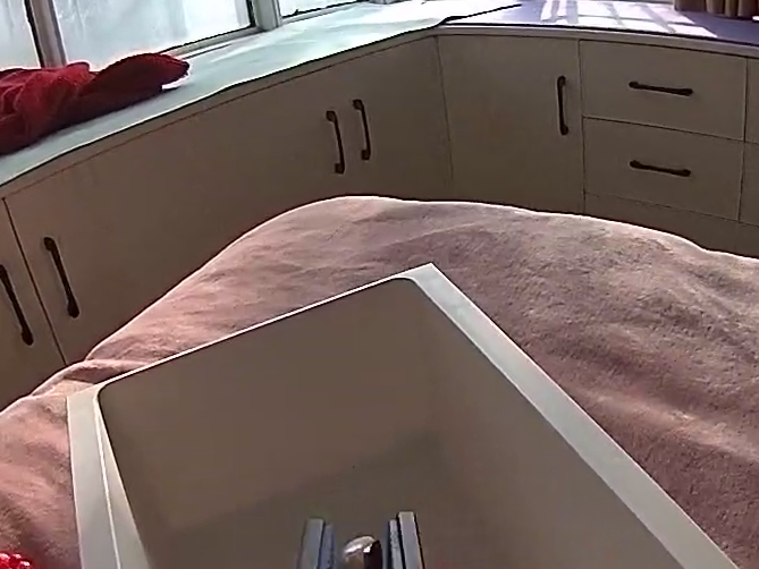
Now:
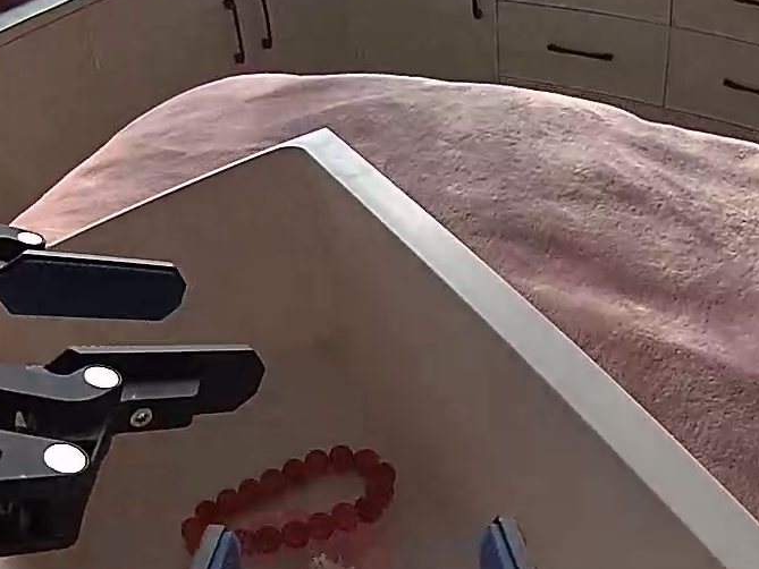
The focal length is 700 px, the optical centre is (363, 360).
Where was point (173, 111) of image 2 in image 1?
[287, 227]
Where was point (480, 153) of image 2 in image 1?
[559, 280]
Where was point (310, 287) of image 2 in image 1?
[413, 393]
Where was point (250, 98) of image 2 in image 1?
[357, 220]
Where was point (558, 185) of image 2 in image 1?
[624, 310]
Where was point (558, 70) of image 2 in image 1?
[640, 186]
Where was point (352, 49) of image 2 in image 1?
[445, 161]
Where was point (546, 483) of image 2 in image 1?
[591, 547]
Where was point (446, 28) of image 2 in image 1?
[535, 145]
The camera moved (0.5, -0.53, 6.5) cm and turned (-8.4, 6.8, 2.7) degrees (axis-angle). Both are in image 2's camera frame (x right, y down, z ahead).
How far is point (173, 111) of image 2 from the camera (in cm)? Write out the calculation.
Same point in image 1: (287, 227)
Lens distortion: too large to triangulate
Estimated depth ≈ 52.1 cm
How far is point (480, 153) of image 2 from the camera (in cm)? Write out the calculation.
Same point in image 1: (559, 280)
Lens distortion: too large to triangulate
Estimated depth ≈ 39.9 cm
